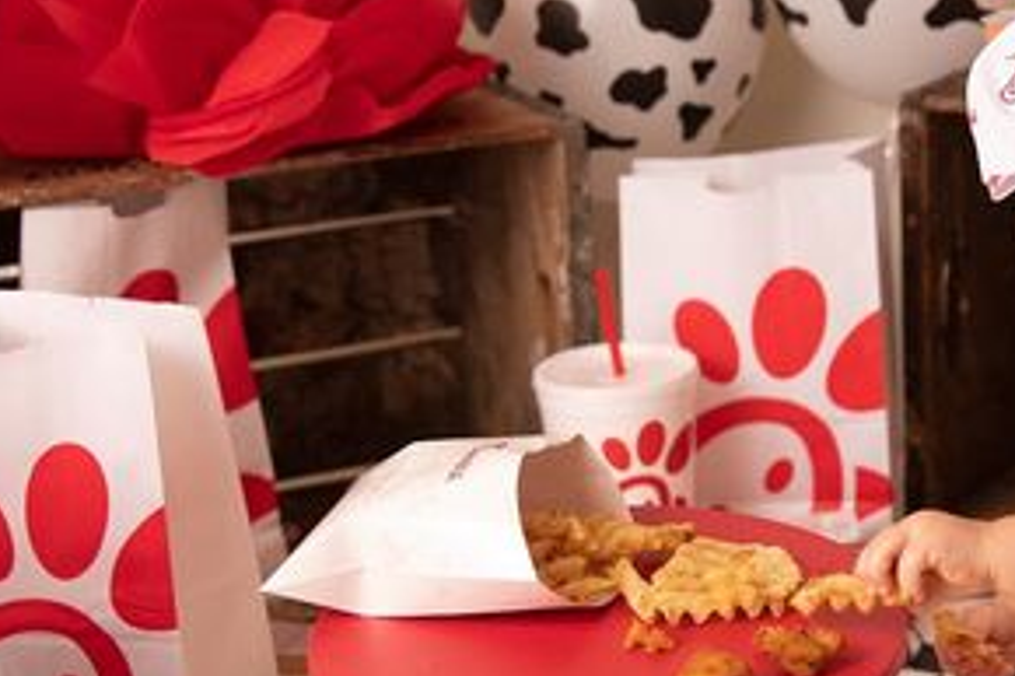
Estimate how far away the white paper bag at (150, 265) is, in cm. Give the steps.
Edges: (197, 180), (264, 574)
Real size ≈ 30.4 cm
Size in pixels = sqrt((264 - 197)^2 + (574 - 180)^2) = 400 px
Focal length ≈ 2130 px
Depth = focal length * real size / size in pixels = 2130 * 30.4 / 400 = 161.9 cm
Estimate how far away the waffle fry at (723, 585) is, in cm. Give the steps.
Edges: (619, 580), (803, 580)
Real size ≈ 10.7 cm
Size in pixels = 803 - 619 = 184 px
Depth = focal length * real size / size in pixels = 2130 * 10.7 / 184 = 123.9 cm
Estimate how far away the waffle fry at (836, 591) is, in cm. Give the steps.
Edges: (791, 601), (882, 598)
Real size ≈ 5.1 cm
Size in pixels = sqrt((882 - 791)^2 + (601 - 598)^2) = 91 px
Depth = focal length * real size / size in pixels = 2130 * 5.1 / 91 = 119.4 cm
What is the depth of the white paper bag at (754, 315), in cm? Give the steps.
Edges: (839, 142), (839, 539)
Real size ≈ 32.3 cm
Size in pixels = 539 - 142 = 397 px
Depth = focal length * real size / size in pixels = 2130 * 32.3 / 397 = 173.3 cm
